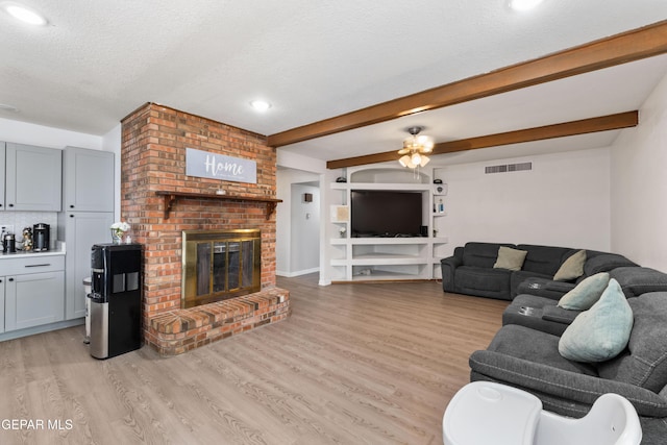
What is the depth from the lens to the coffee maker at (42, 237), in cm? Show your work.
Edges: (41, 223), (41, 251)
Physical size across the view ≈ 34.9 cm
Size in the image = 251 - 223 = 28 px
Focal length ≈ 300 px
Depth = focal length × physical size / size in the image = 300 × 34.9 / 28 = 373.9 cm
